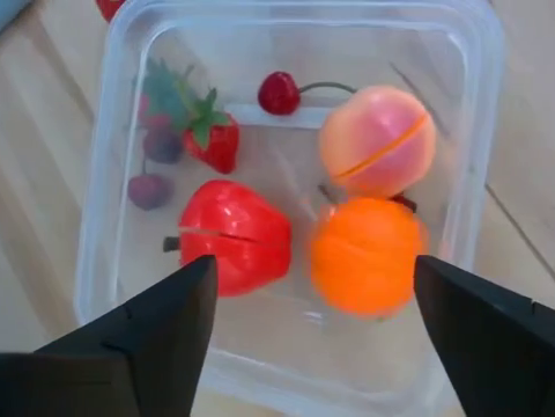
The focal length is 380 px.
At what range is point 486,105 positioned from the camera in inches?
4.94

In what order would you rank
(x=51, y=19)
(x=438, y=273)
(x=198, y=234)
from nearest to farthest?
(x=438, y=273)
(x=198, y=234)
(x=51, y=19)

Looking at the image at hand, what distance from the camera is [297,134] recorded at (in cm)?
21.9

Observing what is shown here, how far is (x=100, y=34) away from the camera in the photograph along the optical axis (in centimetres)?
26.6

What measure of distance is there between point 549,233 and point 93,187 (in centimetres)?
22.4

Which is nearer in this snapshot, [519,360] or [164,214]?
[519,360]

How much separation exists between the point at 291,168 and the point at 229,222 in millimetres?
60

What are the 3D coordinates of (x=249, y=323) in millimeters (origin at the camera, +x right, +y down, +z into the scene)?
(-17, 70, 230)

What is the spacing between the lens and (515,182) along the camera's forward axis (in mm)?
185

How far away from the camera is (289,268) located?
0.221 m

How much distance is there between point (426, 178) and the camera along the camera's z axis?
19.8cm

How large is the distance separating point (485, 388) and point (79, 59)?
30.5cm

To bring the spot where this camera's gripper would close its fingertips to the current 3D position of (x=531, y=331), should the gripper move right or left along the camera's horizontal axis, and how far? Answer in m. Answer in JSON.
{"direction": "right", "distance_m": 0.029}

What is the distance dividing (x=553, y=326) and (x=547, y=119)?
0.159 metres

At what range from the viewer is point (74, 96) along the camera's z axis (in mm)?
272

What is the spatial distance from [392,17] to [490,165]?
0.093m

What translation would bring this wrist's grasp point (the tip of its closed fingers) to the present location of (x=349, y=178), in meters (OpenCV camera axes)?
(0.019, -0.032, 0.062)

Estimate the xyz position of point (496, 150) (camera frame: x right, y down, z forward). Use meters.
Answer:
(0.113, -0.030, 0.188)

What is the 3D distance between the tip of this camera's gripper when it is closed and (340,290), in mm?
65

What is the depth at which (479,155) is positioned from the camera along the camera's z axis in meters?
0.125

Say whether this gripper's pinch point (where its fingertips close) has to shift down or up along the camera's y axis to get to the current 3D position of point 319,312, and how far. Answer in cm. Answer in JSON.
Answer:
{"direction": "down", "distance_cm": 4.1}

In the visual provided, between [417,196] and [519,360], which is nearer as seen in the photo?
[519,360]

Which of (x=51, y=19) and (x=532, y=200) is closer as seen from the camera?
(x=532, y=200)

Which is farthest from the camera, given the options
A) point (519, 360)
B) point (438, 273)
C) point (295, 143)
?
point (295, 143)

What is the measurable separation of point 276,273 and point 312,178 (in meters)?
0.060

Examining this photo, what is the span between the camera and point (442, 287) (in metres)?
0.089

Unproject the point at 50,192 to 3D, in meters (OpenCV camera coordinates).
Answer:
(-0.166, -0.011, 0.279)
